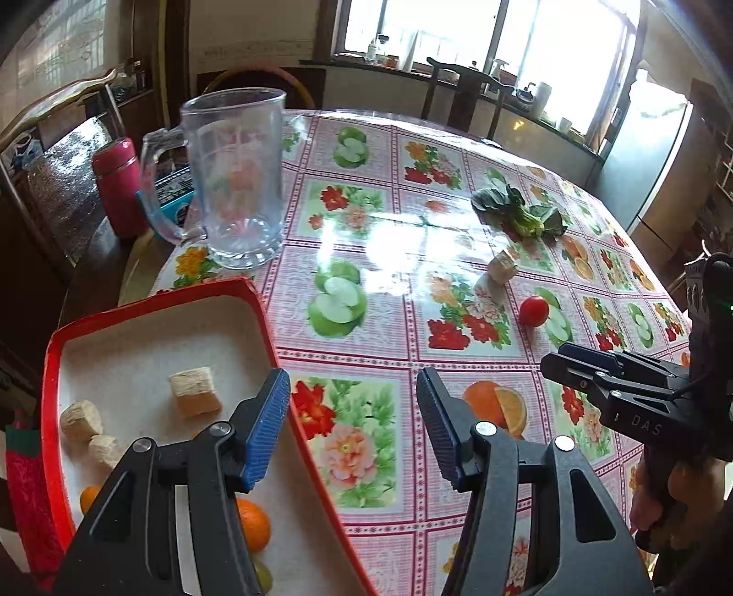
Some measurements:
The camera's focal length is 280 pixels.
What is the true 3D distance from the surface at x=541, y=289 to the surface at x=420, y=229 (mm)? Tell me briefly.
Best guess: 168 mm.
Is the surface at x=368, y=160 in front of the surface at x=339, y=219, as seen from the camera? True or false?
False.
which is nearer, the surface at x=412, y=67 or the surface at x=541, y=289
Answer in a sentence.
The surface at x=541, y=289 is nearer the lens.
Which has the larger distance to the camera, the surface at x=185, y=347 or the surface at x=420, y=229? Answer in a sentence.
The surface at x=420, y=229, it's more distant.
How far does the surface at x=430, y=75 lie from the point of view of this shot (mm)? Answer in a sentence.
Its depth is about 1096 mm.
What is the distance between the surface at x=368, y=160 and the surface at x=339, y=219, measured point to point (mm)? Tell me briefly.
About 122 mm.
